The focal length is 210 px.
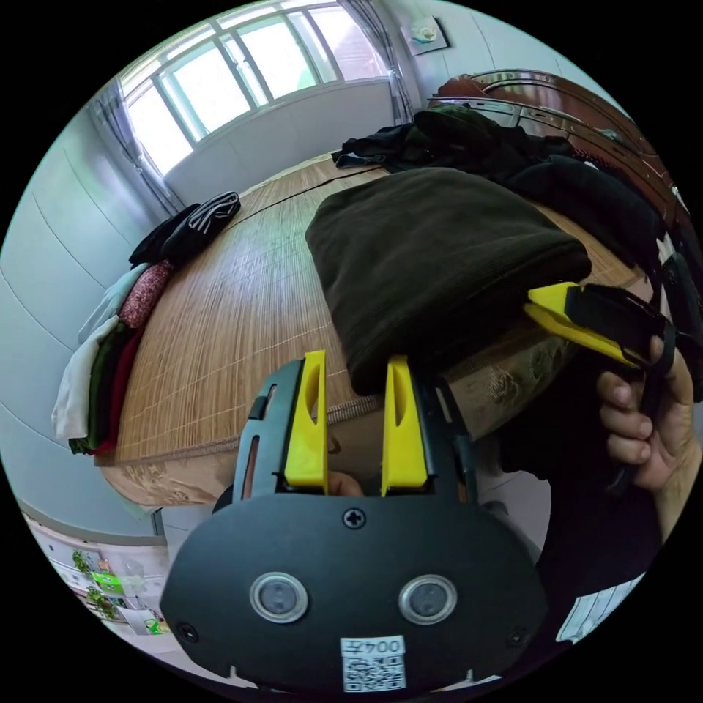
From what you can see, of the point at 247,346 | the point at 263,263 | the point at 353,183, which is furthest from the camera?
the point at 353,183

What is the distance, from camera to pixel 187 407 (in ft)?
0.98

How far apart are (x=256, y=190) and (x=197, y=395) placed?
5.278 ft

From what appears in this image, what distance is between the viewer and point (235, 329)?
13.94 inches

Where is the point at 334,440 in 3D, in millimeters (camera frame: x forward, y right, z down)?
(233, -24, 97)

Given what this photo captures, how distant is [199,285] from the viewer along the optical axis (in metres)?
0.53

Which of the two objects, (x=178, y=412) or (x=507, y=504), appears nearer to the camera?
(x=178, y=412)

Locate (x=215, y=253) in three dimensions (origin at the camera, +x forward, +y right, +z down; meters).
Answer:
(0.632, -0.538, -0.408)

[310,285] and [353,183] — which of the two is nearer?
[310,285]

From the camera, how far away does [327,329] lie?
0.959ft

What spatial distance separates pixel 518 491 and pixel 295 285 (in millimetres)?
1059

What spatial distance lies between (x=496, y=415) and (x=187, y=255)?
3.962 ft

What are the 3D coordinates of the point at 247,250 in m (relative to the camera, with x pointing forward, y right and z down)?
(0.524, -0.320, -0.323)

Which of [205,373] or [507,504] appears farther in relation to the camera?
[507,504]

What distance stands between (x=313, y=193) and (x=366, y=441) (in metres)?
0.86

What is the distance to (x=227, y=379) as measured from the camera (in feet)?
0.97

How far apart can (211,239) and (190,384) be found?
2.659 ft

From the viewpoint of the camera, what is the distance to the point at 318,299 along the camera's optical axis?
33.1cm

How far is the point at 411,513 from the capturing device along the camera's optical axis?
47mm

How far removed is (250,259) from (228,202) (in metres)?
0.71

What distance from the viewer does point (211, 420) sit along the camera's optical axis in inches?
10.49

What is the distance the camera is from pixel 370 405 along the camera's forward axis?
0.733 feet

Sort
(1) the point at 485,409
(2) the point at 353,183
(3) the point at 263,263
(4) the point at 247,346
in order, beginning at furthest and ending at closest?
(2) the point at 353,183, (3) the point at 263,263, (4) the point at 247,346, (1) the point at 485,409
